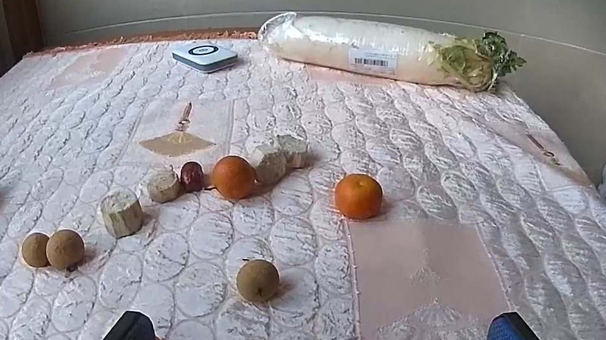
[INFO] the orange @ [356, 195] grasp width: 3 cm
